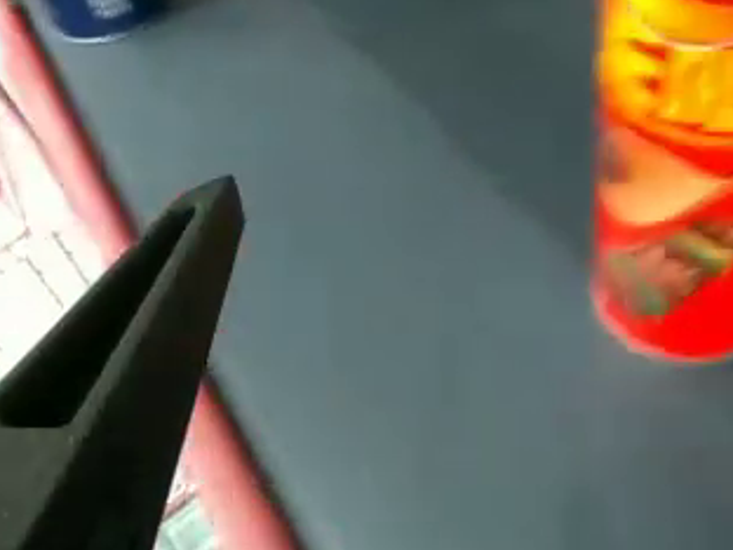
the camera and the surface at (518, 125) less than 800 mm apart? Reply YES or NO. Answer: YES.
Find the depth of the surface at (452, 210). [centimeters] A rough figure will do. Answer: About 33 cm from the camera.
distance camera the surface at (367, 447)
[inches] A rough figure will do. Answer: I'd say 11 in.
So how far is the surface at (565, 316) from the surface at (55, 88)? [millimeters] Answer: Around 308 mm, point to point.
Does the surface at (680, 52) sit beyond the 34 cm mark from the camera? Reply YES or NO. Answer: NO.
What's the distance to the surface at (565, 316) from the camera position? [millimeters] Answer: The camera is 288 mm from the surface at (565, 316).
